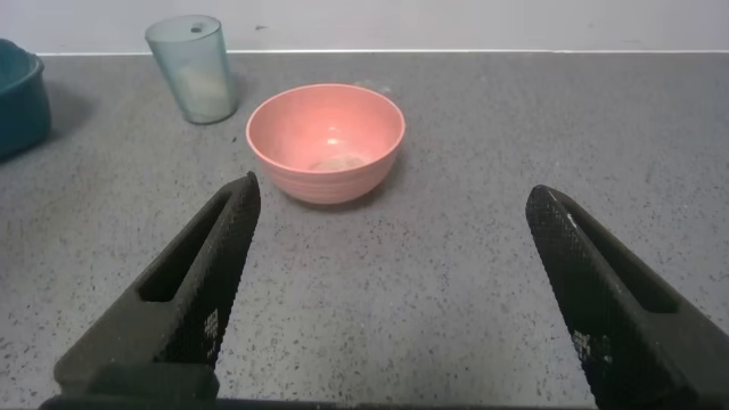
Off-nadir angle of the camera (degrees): 45°
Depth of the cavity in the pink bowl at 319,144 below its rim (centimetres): 6.5 centimetres
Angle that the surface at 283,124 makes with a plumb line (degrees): 23°
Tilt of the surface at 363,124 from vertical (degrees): 21°
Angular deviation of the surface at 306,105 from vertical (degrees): 24°
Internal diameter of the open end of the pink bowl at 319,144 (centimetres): 14.0 centimetres
